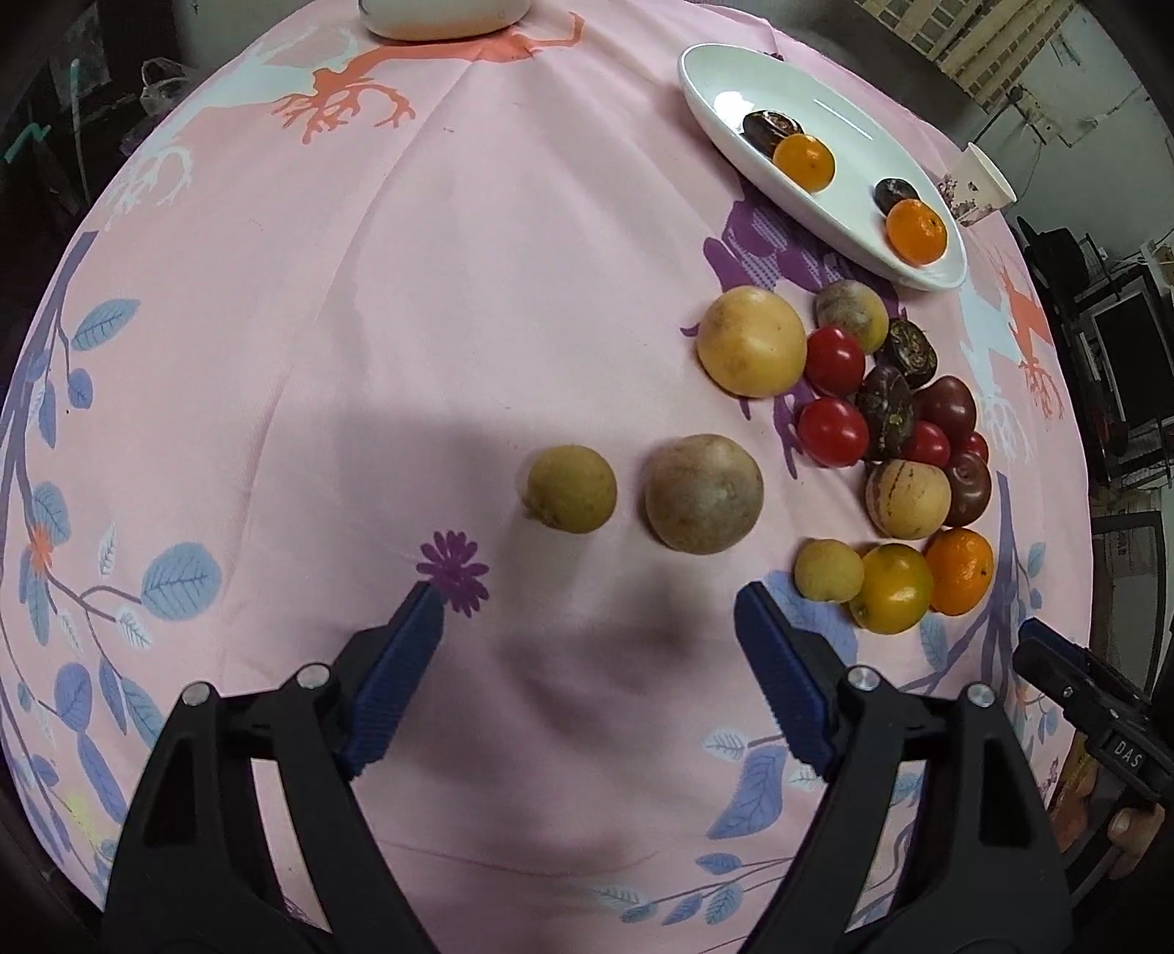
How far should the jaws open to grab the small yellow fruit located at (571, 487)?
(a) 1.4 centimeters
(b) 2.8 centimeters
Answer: (b)
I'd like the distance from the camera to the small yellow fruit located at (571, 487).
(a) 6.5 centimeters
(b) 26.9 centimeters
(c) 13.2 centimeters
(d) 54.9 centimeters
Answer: (c)
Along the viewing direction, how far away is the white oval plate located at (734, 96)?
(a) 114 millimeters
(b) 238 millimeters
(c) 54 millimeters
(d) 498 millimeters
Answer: (b)
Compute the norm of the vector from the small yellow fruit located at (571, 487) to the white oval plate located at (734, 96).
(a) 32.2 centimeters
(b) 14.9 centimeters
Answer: (a)
